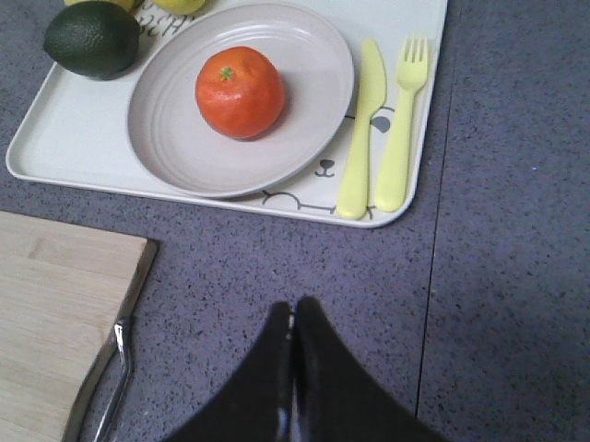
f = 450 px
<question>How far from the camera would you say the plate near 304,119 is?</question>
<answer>38.7 cm</answer>
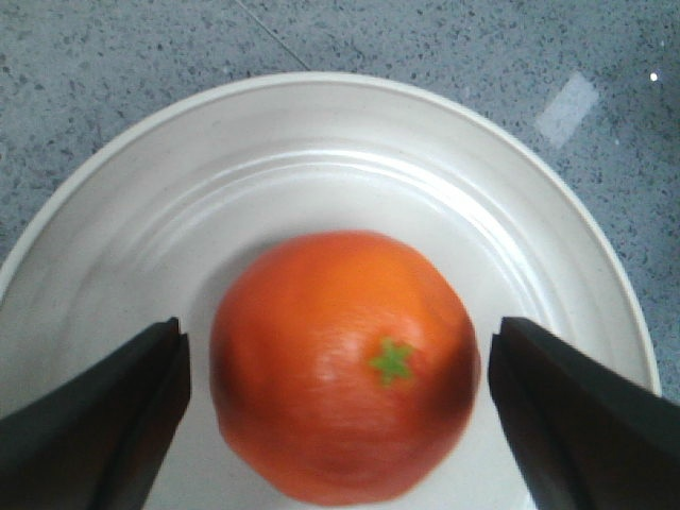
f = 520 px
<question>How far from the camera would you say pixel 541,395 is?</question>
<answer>9.2 cm</answer>
